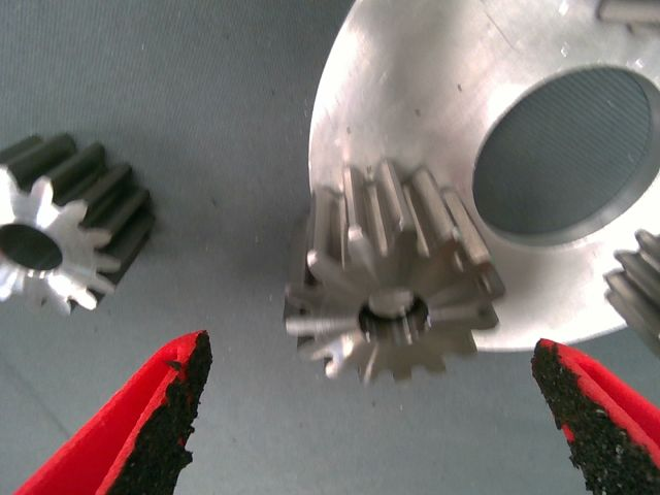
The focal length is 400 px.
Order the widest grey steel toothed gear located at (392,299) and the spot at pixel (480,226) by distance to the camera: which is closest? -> widest grey steel toothed gear located at (392,299)
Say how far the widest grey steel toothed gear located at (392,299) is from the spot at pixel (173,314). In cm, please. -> 8.5
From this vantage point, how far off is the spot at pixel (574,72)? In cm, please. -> 9.6
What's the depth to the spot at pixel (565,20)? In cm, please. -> 8.6
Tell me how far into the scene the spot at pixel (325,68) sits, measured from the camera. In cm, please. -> 9.1
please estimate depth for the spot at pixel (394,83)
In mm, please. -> 92
